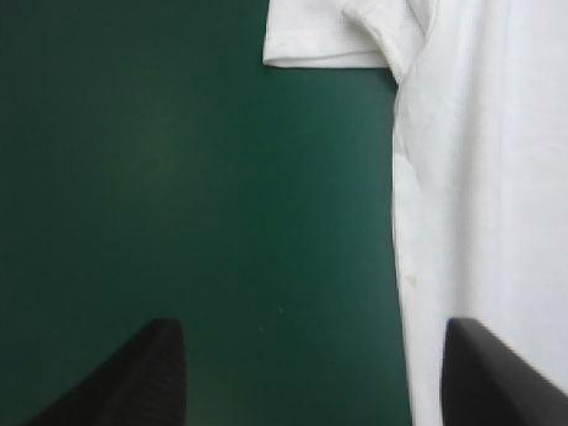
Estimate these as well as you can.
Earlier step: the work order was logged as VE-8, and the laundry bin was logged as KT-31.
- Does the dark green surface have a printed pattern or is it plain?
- The dark green surface looks plain, with no printed pattern.
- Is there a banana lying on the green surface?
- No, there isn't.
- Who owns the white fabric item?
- I can't tell from the photo who owns it.
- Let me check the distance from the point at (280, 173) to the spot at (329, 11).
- That's roughly 10.1 cm.
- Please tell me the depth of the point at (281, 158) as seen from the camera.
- Maybe 32.9 cm.
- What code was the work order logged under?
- VE-8
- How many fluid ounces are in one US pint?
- There are 16 US fluid ounces in one US pint.
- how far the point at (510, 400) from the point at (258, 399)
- About 22.4 cm, straight-line.
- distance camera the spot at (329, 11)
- I'd estimate 34.8 cm.
